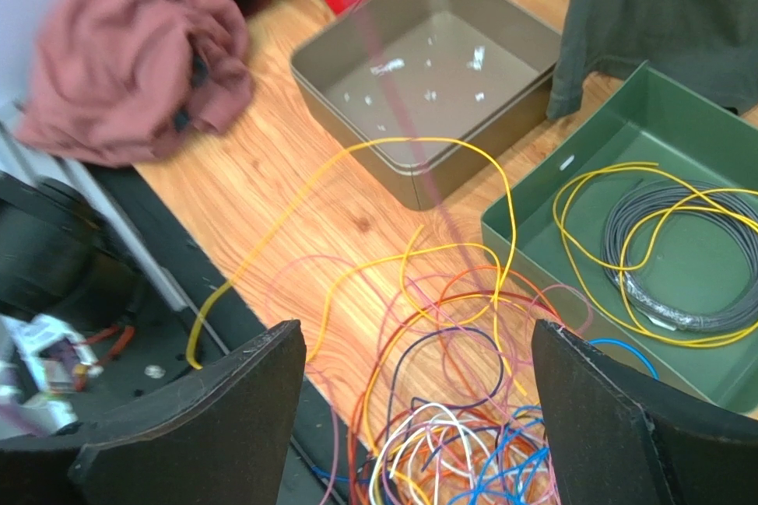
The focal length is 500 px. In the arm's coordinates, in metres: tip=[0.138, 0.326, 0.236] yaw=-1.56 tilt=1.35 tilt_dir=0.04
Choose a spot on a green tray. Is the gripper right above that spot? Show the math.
Green tray: at (657, 123)
Going straight down, the gripper lands at: (463, 444)
Gap right in the picture ≈ 0.172 m
Gap up in the picture ≈ 0.246 m
Picture right, in the arm's axes = (cos(yaw), sin(yaw)) = (cos(-1.56), sin(-1.56)) = (0.011, -1.000)
Picture up, in the arm's axes = (-sin(yaw), cos(yaw)) = (1.000, 0.011)
Move = gap right * picture right + gap up * picture up = 0.172 * (0.011, -1.000) + 0.246 * (1.000, 0.011) = (0.248, -0.169) m
New position = tip + move = (0.138, 0.326) + (0.248, -0.169) = (0.386, 0.157) m
Length of the move = sqrt(0.248^2 + (-0.169)^2) = 0.300 m
Lined up (within 0.02 m)? 0.300 >= 0.02, so no
